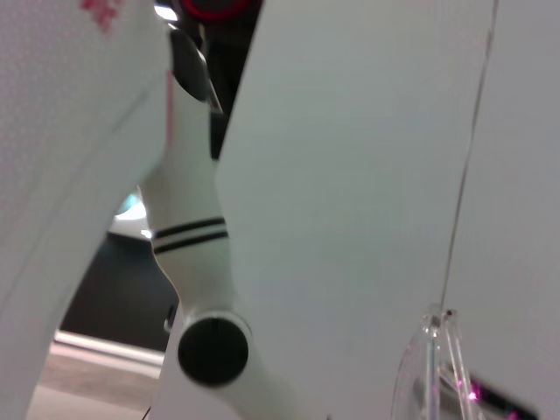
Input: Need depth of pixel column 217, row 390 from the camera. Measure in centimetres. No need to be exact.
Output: 41 centimetres.
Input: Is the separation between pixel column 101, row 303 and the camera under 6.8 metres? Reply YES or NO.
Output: YES.
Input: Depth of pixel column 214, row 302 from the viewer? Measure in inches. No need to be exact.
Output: 17 inches.
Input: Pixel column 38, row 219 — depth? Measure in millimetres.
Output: 228 millimetres.
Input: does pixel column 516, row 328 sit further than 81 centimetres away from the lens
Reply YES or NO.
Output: NO.
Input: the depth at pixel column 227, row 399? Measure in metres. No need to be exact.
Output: 0.41 metres.
